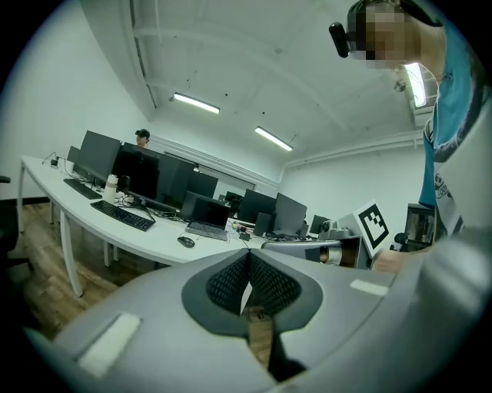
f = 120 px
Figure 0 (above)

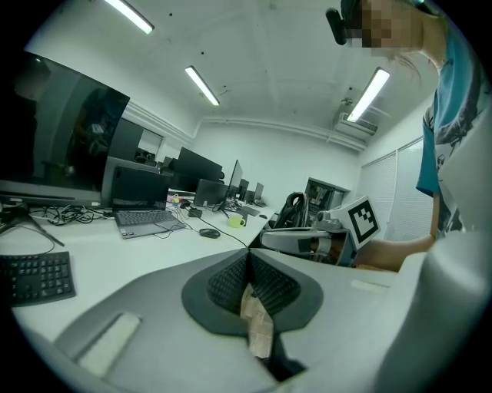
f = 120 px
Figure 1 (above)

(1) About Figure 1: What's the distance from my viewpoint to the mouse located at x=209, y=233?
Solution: around 0.55m
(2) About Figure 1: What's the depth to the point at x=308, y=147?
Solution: around 2.66m
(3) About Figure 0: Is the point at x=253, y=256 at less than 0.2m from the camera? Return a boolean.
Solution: true
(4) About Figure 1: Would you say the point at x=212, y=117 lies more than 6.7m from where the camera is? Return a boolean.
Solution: false
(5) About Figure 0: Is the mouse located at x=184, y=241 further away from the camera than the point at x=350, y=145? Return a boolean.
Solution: false
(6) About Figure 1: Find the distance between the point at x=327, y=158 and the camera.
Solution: around 2.52m
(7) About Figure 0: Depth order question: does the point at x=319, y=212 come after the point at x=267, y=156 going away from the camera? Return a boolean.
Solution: false
